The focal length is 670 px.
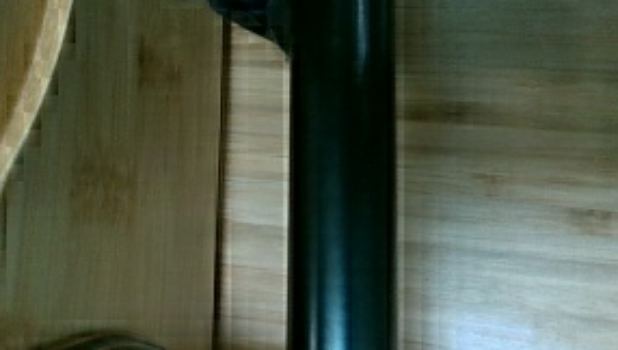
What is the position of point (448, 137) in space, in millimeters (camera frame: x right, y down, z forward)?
(42, -11, 199)

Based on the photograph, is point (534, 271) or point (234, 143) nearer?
point (534, 271)

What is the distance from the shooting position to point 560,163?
191 millimetres

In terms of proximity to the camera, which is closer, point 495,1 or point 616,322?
point 616,322

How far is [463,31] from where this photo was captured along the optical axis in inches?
8.02

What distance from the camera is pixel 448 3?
8.12 inches

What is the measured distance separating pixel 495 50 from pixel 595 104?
0.033 metres

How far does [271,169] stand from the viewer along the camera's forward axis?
206 millimetres

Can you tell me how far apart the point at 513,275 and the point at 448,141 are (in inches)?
1.72

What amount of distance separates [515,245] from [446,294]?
25 millimetres

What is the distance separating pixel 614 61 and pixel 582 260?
0.192 feet

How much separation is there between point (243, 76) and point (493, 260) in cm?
9.6

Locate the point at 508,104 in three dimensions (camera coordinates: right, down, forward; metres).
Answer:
(0.059, -0.021, 0.197)

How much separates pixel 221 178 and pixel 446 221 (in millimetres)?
71

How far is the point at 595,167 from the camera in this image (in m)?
0.188

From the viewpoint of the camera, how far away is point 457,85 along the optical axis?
0.201 m

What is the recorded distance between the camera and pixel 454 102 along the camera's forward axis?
0.201m

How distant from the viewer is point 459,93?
0.659ft

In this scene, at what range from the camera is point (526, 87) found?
0.645ft

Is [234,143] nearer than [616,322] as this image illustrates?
No

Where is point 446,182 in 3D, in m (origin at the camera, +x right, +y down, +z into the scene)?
(0.041, 0.002, 0.197)
